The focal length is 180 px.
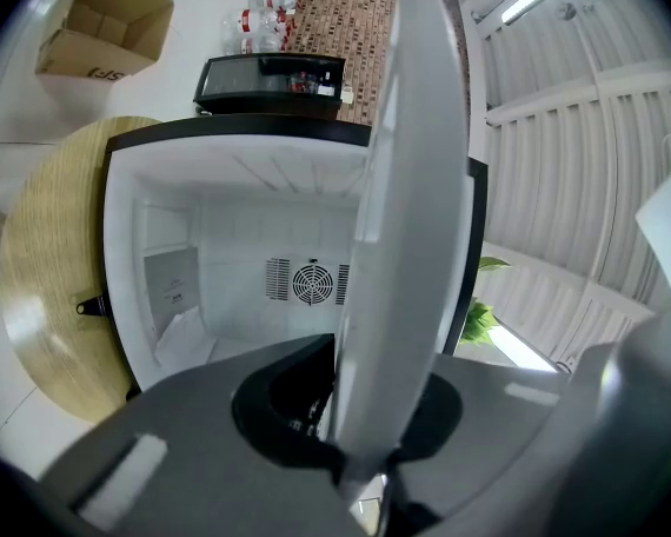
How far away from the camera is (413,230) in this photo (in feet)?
0.144

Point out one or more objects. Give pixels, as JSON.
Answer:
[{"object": "shelf", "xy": [404, 190]}]

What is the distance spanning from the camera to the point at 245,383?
5.8cm

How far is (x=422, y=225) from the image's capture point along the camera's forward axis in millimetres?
43

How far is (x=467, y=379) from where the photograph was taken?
53 mm
